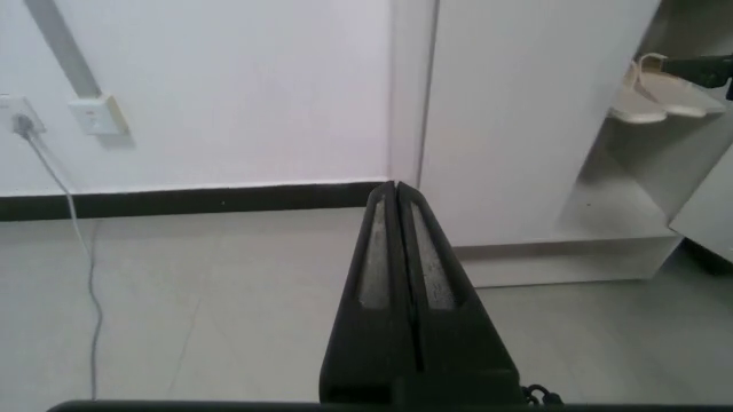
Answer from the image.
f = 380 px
Find the depth of the surface at (316, 174). Answer in millimetres. Digits only.
Answer: 749
Find the depth of the surface at (533, 190). Answer in millimetres. Digits only.
Answer: 517
What distance is there between the surface at (229, 70) and the surface at (606, 367), in millimetres? Digits only.
Answer: 766
The surface at (61, 200) is further than the surface at (325, 58) by how much, in millimetres? Digits only.
Answer: 129
